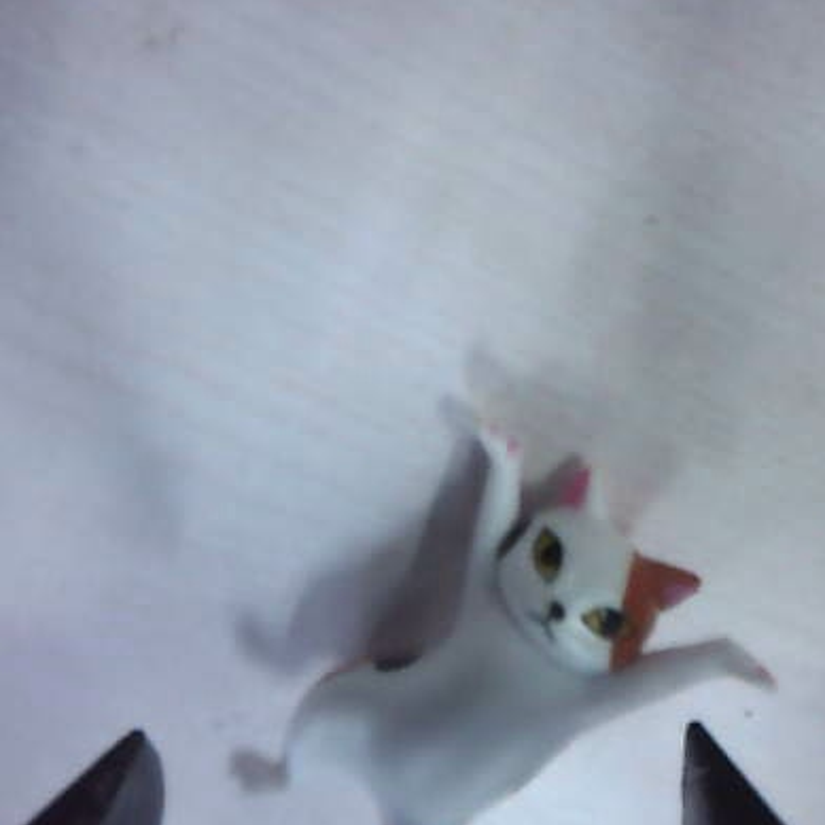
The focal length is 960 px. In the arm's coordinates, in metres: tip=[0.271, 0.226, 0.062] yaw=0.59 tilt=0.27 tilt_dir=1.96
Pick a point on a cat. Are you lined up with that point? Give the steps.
Cat: pixel (416, 823)
Where the gripper would land: (441, 591)
Gap right in the picture ≈ -0.001 m
Gap up in the picture ≈ -0.022 m
Picture right, in the arm's axes = (cos(yaw), sin(yaw)) = (cos(0.59), sin(0.59)) = (0.831, 0.556)
Picture up, in the arm's axes = (-sin(yaw), cos(yaw)) = (-0.556, 0.831)
Move = gap right * picture right + gap up * picture up = -0.001 * (0.831, 0.556) + (-0.022) * (-0.556, 0.831) = (0.011, -0.019) m
New position = tip + move = (0.271, 0.226) + (0.011, -0.019) = (0.282, 0.207) m
Length of the move = sqrt(0.011^2 + (-0.019)^2) = 0.022 m
Lined up (within 0.02 m)? 0.022 >= 0.02, so no
